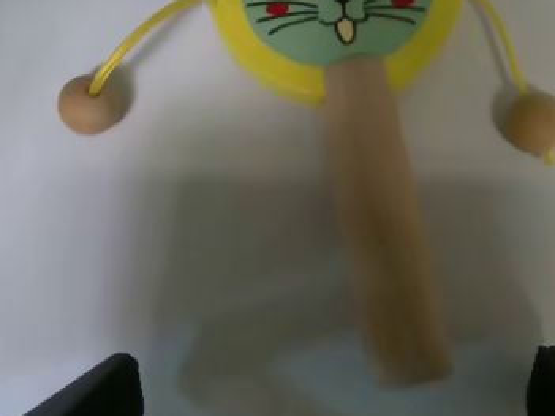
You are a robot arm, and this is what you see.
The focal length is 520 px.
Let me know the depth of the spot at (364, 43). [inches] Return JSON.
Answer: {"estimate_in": 3.8}
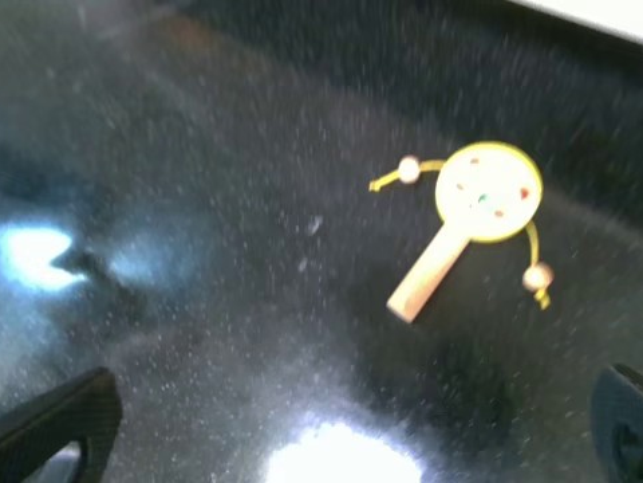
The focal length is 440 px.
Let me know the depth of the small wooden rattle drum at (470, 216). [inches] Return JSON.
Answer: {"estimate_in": 8.6}
